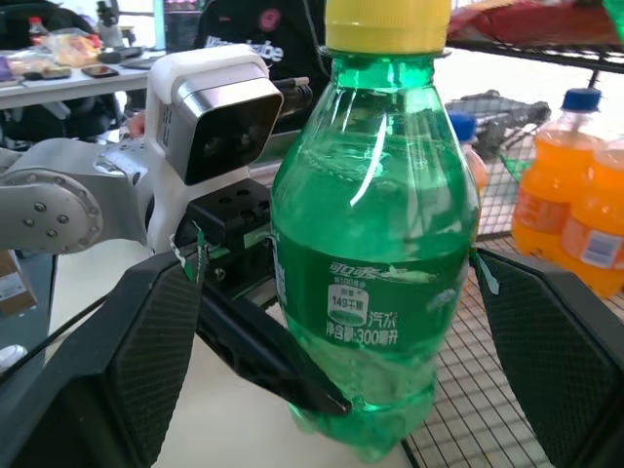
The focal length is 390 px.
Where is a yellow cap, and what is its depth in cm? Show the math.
Pixel: (365, 26)
Edge pixels: (326, 27), (446, 27)
Size in pixels = 446 - 326 = 120 px
True size ≈ 2.7 cm
Depth = focal length * true size / size in pixels = 390 * 2.7 / 120 = 8.8 cm
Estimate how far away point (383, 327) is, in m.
0.109
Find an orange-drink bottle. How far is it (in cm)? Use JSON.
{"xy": [592, 236], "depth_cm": 30.9}
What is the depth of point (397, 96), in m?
0.092
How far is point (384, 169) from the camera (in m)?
0.094
